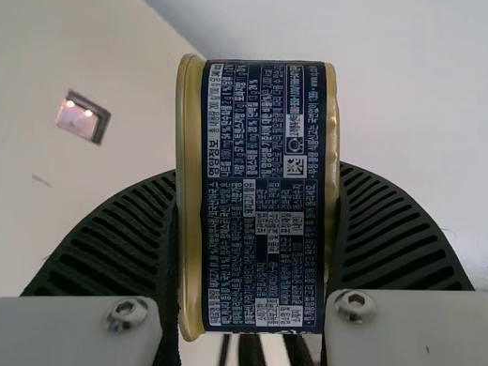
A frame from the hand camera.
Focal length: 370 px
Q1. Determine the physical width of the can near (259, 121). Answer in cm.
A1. around 4.7 cm

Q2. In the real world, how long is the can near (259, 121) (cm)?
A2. around 8.0 cm

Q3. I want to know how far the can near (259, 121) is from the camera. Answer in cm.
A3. around 10.5 cm

